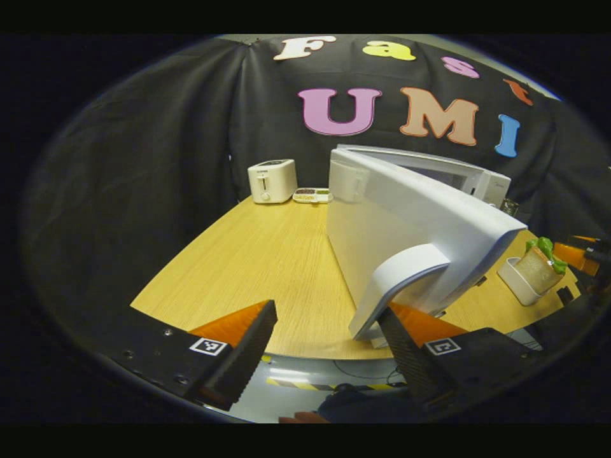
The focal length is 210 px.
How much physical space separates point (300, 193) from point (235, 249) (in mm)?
365

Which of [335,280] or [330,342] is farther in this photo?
[335,280]

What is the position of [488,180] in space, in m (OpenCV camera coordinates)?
(0.388, -0.125, 0.292)

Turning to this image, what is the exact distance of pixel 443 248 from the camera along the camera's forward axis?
0.10 m

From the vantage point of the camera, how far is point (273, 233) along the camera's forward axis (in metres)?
0.49

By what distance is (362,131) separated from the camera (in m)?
0.68

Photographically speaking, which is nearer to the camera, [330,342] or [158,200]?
[330,342]

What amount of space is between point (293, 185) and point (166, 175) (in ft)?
1.57

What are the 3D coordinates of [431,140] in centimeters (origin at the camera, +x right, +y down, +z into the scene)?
(48.7, -41.0, 62.3)

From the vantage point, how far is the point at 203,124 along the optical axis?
25.01 inches

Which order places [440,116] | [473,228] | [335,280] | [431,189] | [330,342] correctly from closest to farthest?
[473,228] < [431,189] < [330,342] < [335,280] < [440,116]

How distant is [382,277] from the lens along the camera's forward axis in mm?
113

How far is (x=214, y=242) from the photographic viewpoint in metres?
0.45

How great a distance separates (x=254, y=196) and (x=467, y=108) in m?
0.93

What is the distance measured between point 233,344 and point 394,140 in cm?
84.3

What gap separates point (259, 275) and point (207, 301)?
10.6cm

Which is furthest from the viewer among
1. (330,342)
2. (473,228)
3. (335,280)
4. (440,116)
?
(440,116)

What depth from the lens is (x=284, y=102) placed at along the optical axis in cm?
64.9

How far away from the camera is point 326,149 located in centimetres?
74.4

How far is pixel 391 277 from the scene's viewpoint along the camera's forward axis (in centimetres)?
10.7

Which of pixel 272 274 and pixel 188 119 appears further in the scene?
pixel 188 119

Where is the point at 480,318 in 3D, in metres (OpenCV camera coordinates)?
(0.280, 0.167, 0.206)
